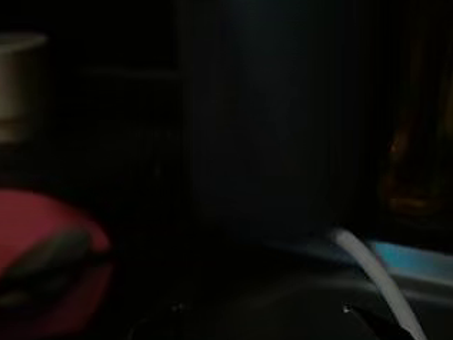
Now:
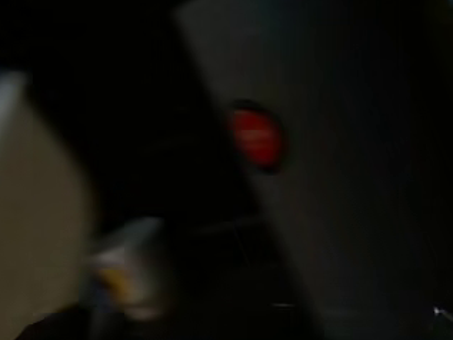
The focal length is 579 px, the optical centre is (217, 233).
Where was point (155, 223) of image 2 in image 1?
[37, 39]
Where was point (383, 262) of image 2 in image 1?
[283, 142]
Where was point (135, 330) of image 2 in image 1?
out of view
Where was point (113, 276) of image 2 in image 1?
out of view
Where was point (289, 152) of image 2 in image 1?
out of view
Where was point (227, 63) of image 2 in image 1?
out of view
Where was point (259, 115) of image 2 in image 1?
out of view
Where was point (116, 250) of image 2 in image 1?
out of view
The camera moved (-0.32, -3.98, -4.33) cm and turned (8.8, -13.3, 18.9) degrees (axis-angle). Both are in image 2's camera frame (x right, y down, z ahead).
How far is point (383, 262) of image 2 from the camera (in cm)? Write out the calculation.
Match in image 1: (283, 142)
Lens distortion: small
With the camera's turn undone = (283, 142) rotated by (-8.8, 13.3, -18.9) degrees = (401, 189)
Disparity in y = 189 - 262 = -73 px
Pixels from centre = 189 - 233 = -44 px
Depth = (focal length · move down - pixels from centre · move ahead) / disparity = (579 · (-3.98) - (-44) · (-4.33)) / (-73) = (-2304.42 - 190.52) / (-73) = -2494.94 / (-73) = 34.2 cm
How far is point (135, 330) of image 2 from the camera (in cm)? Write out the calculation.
Match in image 1: out of view, so can't triangulate
Depth by eye ≈ 56.0 cm
